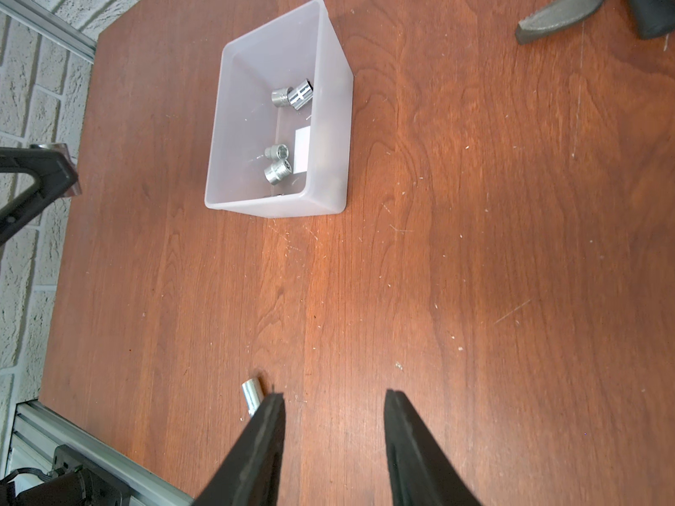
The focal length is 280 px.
Would a leftward sideways sweep of the gripper, in the camera's view, be the direction that could clip the short socket located at (x=278, y=171)?
A: yes B: no
A: yes
To place a caption next to the short socket located at (x=278, y=171) outside the gap between the short socket located at (x=278, y=171) and the gripper, should it sit to the left or right of the short socket located at (x=278, y=171)?
A: right B: left
B: left
